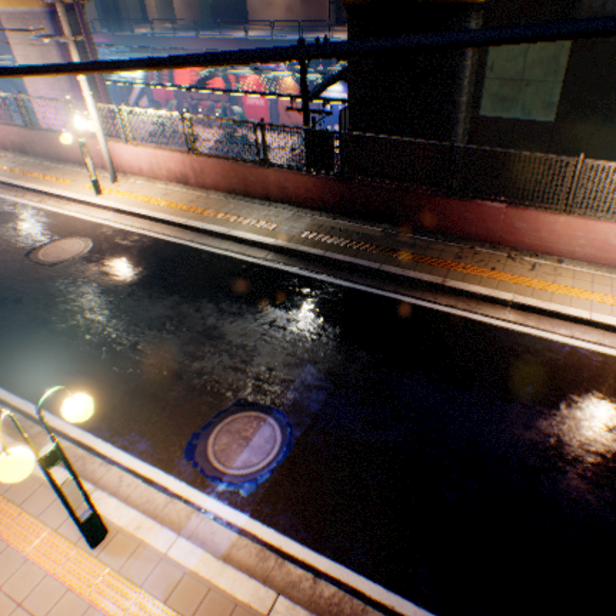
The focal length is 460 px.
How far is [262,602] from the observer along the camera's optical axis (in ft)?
16.7

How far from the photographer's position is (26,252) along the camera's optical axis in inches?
467

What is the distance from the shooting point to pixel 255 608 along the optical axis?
5.04 m

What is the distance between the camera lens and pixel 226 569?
17.6 feet

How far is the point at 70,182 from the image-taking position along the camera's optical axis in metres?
15.0

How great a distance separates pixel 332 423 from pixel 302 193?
705 centimetres

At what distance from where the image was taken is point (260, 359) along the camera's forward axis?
821 cm

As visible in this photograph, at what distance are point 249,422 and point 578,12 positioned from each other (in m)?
18.3

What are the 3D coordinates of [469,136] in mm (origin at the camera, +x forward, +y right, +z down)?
(19548, 7302, -7767)

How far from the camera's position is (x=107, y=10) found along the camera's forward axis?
50820 mm

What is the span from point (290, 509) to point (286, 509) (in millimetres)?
54

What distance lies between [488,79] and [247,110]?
82.9ft

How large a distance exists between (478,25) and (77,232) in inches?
451

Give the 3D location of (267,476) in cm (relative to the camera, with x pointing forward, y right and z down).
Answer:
(643, -51, 223)

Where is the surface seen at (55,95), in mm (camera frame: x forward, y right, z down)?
(17259, -9521, -8140)

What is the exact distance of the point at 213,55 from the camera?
1.29 metres

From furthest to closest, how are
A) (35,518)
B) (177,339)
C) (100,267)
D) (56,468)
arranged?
(100,267) → (177,339) → (56,468) → (35,518)

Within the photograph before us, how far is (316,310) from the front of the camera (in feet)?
30.1

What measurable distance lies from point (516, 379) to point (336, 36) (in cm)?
4785

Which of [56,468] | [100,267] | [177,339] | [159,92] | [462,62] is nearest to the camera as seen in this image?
[56,468]

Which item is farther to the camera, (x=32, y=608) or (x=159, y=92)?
(x=159, y=92)

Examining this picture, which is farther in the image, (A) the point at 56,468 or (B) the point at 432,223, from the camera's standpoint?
(B) the point at 432,223

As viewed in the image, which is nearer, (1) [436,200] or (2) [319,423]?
(2) [319,423]
